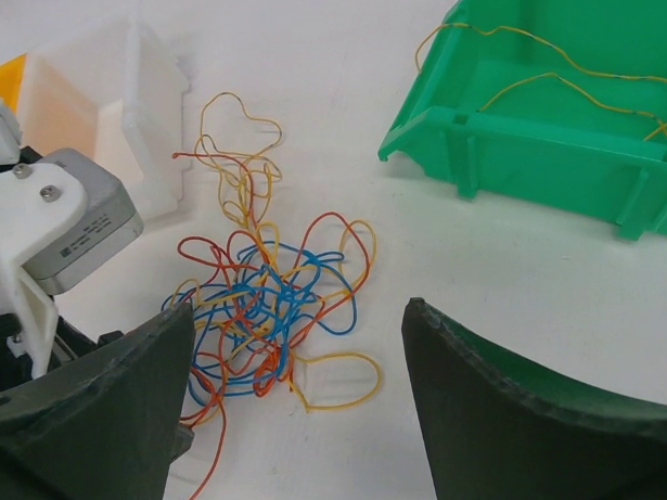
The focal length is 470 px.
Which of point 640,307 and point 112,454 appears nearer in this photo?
point 112,454

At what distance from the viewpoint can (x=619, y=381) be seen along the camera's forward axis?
242 mm

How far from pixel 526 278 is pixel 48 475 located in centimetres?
26.1

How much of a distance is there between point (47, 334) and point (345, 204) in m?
0.213

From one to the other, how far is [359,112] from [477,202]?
119mm

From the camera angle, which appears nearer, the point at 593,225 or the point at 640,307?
the point at 640,307

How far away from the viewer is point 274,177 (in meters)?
0.358

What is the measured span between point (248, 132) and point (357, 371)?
0.217 meters

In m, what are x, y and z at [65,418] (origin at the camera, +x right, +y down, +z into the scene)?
(-0.040, 0.025, 0.065)

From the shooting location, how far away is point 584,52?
302mm

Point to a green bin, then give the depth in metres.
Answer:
(601, 153), 0.209 metres

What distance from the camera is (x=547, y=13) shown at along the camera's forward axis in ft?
0.953

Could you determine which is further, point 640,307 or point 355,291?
point 355,291

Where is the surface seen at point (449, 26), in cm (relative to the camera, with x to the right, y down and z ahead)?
(7.4, -14.5, 30.9)

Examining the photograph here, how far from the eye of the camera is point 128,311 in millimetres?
349

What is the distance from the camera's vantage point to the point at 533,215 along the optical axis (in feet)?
0.943

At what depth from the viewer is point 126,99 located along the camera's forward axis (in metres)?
0.323

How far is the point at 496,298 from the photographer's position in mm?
275
